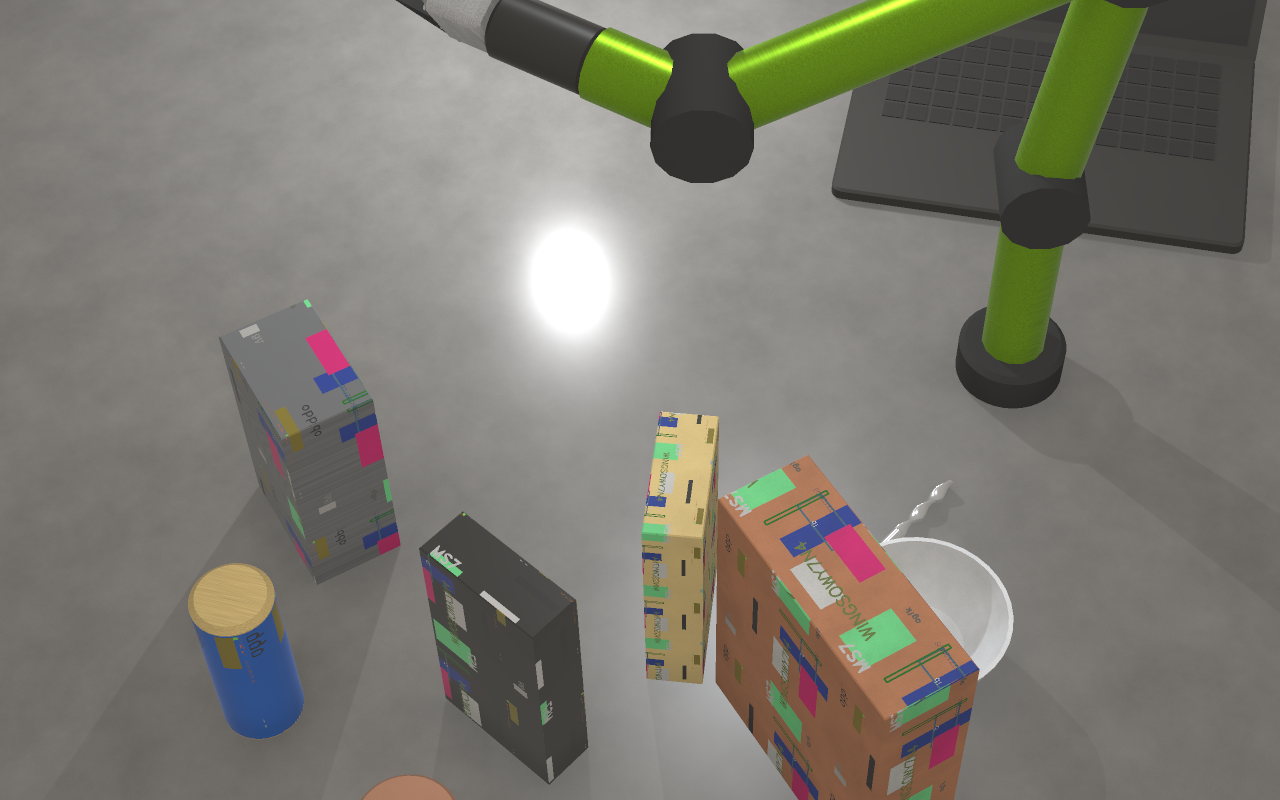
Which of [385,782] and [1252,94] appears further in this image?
[1252,94]

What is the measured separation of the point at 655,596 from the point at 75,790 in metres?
0.396

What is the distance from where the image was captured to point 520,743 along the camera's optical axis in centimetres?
136.2

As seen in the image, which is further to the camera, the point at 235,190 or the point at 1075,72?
the point at 235,190

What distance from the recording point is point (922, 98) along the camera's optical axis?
1737mm

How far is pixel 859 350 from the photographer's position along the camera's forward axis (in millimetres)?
1591

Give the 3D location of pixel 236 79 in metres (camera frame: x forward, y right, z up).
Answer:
(1.787, -0.336, 0.267)

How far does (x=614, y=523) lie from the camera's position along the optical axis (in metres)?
1.498

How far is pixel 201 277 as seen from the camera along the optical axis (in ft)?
5.413

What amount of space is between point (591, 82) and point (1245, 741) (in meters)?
0.599

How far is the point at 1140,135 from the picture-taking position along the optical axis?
5.601 feet

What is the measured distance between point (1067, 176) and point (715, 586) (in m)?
0.361

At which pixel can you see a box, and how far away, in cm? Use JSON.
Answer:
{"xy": [312, 439], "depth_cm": 135.8}

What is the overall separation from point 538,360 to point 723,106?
0.430 m

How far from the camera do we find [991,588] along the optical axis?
1418mm

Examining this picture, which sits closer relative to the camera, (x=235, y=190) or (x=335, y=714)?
(x=335, y=714)

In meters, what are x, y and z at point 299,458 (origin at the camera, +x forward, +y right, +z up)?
(1.364, -0.217, -0.037)

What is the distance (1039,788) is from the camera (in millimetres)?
1364
